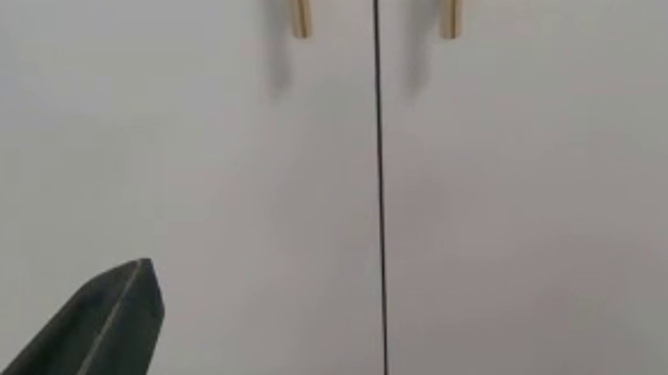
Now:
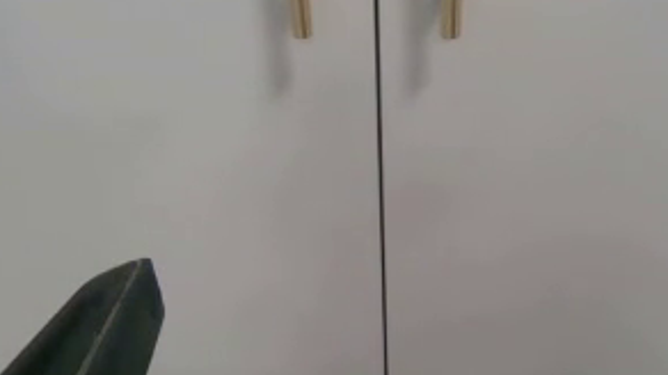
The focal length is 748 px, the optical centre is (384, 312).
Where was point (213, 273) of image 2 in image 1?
[213, 273]
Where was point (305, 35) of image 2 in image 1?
[304, 35]
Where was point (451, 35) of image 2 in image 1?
[451, 36]
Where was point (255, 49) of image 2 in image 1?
[254, 50]
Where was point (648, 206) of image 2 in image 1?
[648, 207]
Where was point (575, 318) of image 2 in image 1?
[575, 319]
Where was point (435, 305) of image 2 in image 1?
[435, 305]
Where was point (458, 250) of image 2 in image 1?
[458, 251]
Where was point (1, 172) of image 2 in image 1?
[0, 173]
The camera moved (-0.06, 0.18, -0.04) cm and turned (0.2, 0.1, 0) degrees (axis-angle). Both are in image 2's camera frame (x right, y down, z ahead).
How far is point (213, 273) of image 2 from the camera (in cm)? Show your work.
Same point in image 1: (213, 273)
Lens distortion: small
With the camera's turn undone = (213, 273) rotated by (-0.2, -0.1, 0) degrees = (212, 276)
Parallax in y = 276 - 273 = 3 px, too small to triangulate
Depth ≈ 47.6 cm
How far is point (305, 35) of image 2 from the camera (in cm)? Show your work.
Same point in image 1: (304, 35)
Lens distortion: small
With the camera's turn undone = (304, 35) rotated by (-0.2, -0.1, 0) degrees = (303, 38)
Parallax in y = 38 - 35 = 3 px, too small to triangulate
Depth ≈ 36.7 cm
